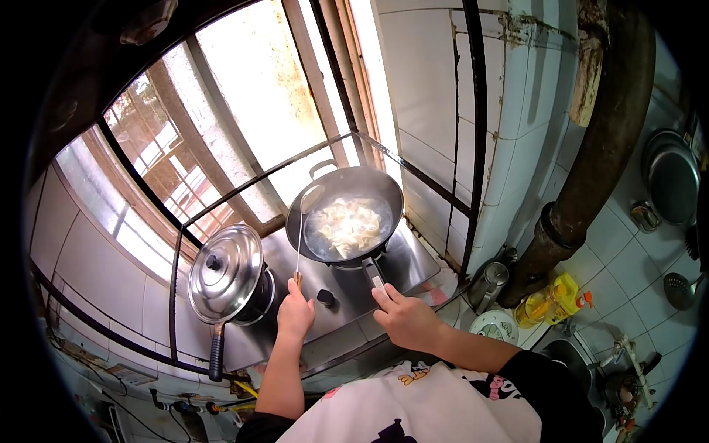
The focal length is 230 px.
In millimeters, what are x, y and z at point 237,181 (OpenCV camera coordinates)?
(-462, -140, 687)

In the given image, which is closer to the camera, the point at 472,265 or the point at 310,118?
the point at 472,265

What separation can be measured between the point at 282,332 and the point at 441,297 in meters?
0.441

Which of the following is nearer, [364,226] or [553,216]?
[553,216]

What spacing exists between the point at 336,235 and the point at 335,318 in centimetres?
31.0

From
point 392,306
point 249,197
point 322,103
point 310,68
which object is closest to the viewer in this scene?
point 392,306

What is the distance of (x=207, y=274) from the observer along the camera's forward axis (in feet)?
1.752

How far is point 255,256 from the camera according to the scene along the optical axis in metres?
0.564

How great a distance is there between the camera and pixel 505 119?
0.864 ft

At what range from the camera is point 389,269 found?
0.653m

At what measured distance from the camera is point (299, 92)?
2.051 feet

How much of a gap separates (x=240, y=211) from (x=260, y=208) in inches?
3.30

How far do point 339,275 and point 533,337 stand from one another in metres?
0.745

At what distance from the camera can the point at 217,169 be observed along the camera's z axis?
0.612 m

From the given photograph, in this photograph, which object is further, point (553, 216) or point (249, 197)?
point (249, 197)

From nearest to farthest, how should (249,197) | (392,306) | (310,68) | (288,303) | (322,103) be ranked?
(392,306) < (288,303) < (310,68) < (322,103) < (249,197)

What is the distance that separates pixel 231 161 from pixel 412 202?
622 millimetres

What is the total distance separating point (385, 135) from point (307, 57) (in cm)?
42.0

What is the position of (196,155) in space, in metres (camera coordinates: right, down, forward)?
(-0.533, -0.203, 0.527)

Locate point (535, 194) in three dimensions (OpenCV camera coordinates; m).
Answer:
(0.487, -0.081, 0.541)

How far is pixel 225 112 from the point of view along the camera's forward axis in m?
0.497

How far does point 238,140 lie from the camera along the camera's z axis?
58.8cm

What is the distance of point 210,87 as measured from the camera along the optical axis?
0.416 metres
